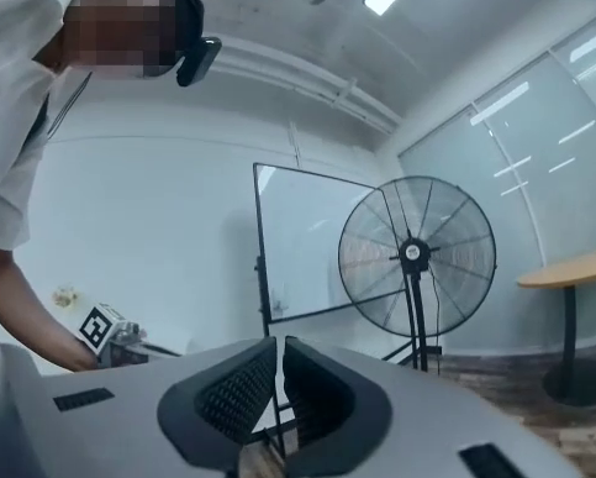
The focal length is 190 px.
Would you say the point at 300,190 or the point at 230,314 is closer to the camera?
the point at 230,314

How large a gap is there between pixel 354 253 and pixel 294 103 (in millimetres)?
2036

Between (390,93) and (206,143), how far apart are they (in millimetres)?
2540

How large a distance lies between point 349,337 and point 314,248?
0.846 meters

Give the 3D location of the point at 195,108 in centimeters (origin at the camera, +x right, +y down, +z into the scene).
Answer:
(-90.2, -118.8, 135.1)

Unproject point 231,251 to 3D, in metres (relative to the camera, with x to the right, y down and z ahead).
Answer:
(-0.430, 0.080, 1.164)

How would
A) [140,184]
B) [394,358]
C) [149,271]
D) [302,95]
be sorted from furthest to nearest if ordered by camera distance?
1. [302,95]
2. [394,358]
3. [140,184]
4. [149,271]

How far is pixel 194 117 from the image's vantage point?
131.7 cm

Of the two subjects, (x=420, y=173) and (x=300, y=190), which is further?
(x=420, y=173)

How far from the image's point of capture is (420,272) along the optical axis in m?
0.840

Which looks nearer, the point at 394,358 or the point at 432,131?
the point at 394,358

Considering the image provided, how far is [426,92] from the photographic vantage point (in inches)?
67.64

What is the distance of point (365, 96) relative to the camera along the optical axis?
1694 millimetres

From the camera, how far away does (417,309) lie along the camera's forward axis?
2.784 feet

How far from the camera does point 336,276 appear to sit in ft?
3.666

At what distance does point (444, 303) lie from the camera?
73.1cm

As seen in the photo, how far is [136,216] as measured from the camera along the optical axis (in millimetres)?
926

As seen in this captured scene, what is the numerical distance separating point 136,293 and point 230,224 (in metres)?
0.721

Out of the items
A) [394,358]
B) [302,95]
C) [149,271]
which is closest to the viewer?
[149,271]

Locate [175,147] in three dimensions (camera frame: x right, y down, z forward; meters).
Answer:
(-0.910, -0.697, 1.171)

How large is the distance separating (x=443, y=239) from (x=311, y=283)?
71.2 cm

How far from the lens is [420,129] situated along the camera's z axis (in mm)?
1884

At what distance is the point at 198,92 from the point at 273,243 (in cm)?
174.5
